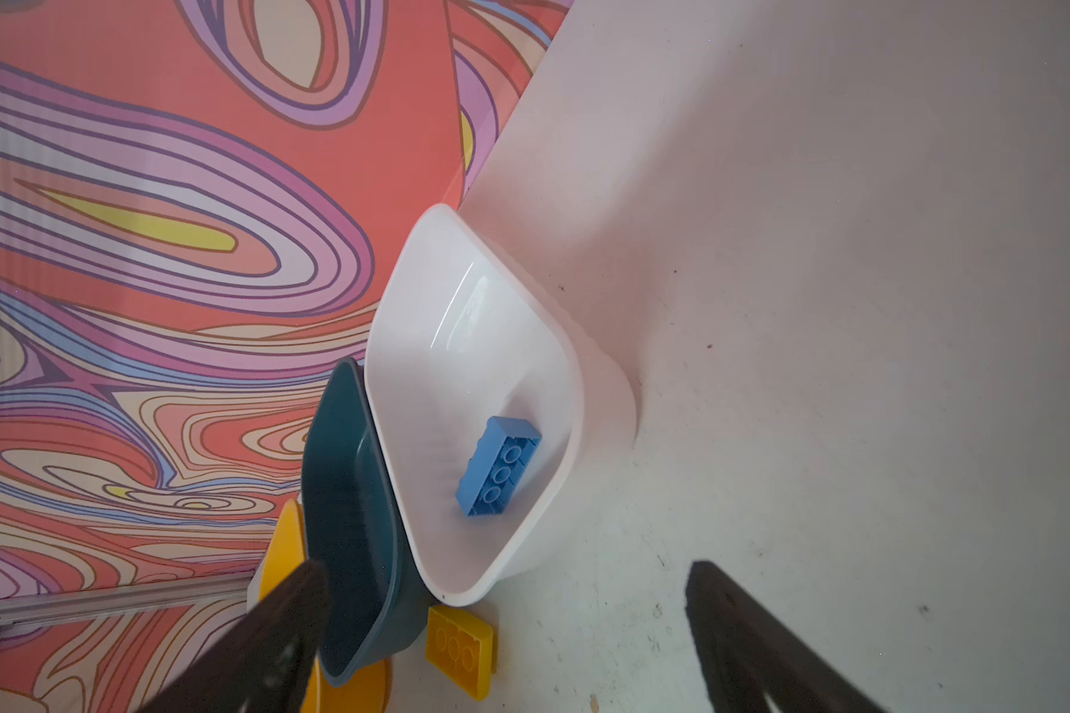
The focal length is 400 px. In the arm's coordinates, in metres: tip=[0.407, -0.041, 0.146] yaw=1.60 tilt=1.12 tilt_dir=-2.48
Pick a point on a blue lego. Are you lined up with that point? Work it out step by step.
Blue lego: pixel (506, 447)
Going straight down, the gripper lands at: (729, 547)
Error right in the image ≈ -0.114 m
Error up in the image ≈ 0.050 m
Image right, in the arm's axes = (cos(yaw), sin(yaw)) = (cos(1.60), sin(1.60)) = (-0.029, 1.000)
Image up, in the arm's axes = (-sin(yaw), cos(yaw)) = (-1.000, -0.029)
Move = error right · image right + error up · image up = -0.114 · (-0.029, 1.000) + 0.050 · (-1.000, -0.029) = (-0.047, -0.115) m
Goal = tip + move = (0.407, -0.041) + (-0.047, -0.115) = (0.360, -0.156) m
Distance to move = √((-0.047)² + (-0.115)²) = 0.124 m
Lined up (within 0.02 m)? 0.124 ≥ 0.02, so no
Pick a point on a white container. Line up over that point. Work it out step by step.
White container: pixel (478, 350)
Going straight down, the gripper lands at: (729, 547)
Error right in the image ≈ -0.170 m
Error up in the image ≈ 0.134 m
Image right, in the arm's axes = (cos(yaw), sin(yaw)) = (cos(1.60), sin(1.60)) = (-0.029, 1.000)
Image up, in the arm's axes = (-sin(yaw), cos(yaw)) = (-1.000, -0.029)
Move = error right · image right + error up · image up = -0.170 · (-0.029, 1.000) + 0.134 · (-1.000, -0.029) = (-0.129, -0.174) m
Goal = tip + move = (0.407, -0.041) + (-0.129, -0.174) = (0.278, -0.215) m
Distance to move = √((-0.129)² + (-0.174)²) = 0.217 m
Already lined up (within 0.02 m)? 0.217 ≥ 0.02, so no
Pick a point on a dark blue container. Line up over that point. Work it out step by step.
Dark blue container: pixel (352, 518)
Going straight down, the gripper lands at: (729, 547)
Error right in the image ≈ -0.374 m
Error up in the image ≈ 0.009 m
Image right, in the arm's axes = (cos(yaw), sin(yaw)) = (cos(1.60), sin(1.60)) = (-0.029, 1.000)
Image up, in the arm's axes = (-sin(yaw), cos(yaw)) = (-1.000, -0.029)
Move = error right · image right + error up · image up = -0.374 · (-0.029, 1.000) + 0.009 · (-1.000, -0.029) = (0.002, -0.374) m
Goal = tip + move = (0.407, -0.041) + (0.002, -0.374) = (0.409, -0.415) m
Distance to move = √(0.002² + (-0.374)²) = 0.374 m
Already lined up (within 0.02 m)? 0.374 ≥ 0.02, so no
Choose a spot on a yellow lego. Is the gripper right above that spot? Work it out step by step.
Yellow lego: pixel (462, 640)
Going straight down, the gripper lands at: (729, 547)
Error right in the image ≈ -0.170 m
Error up in the image ≈ -0.061 m
Image right, in the arm's axes = (cos(yaw), sin(yaw)) = (cos(1.60), sin(1.60)) = (-0.029, 1.000)
Image up, in the arm's axes = (-sin(yaw), cos(yaw)) = (-1.000, -0.029)
Move = error right · image right + error up · image up = -0.170 · (-0.029, 1.000) + (-0.061) · (-1.000, -0.029) = (0.066, -0.168) m
Goal = tip + move = (0.407, -0.041) + (0.066, -0.168) = (0.473, -0.209) m
Distance to move = √(0.066² + (-0.168)²) = 0.180 m
Lined up (within 0.02 m)? 0.180 ≥ 0.02, so no
